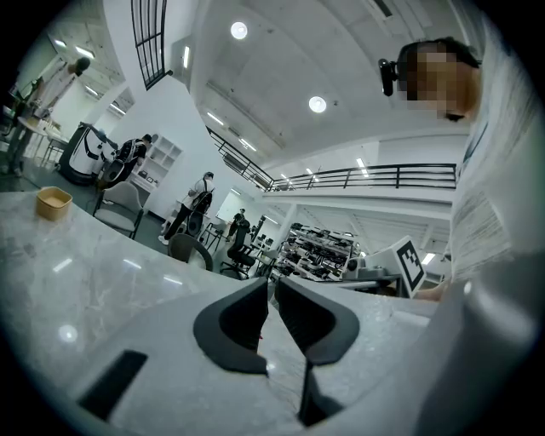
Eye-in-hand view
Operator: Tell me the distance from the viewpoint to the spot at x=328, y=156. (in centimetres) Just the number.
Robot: 565
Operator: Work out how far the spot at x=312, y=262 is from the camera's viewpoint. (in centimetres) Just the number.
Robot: 293
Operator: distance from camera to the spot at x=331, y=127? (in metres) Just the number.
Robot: 4.30
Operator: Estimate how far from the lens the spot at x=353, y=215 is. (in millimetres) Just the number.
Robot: 3297
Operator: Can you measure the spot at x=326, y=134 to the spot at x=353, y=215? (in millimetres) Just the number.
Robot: 3681
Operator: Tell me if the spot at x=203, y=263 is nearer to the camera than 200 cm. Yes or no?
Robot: Yes
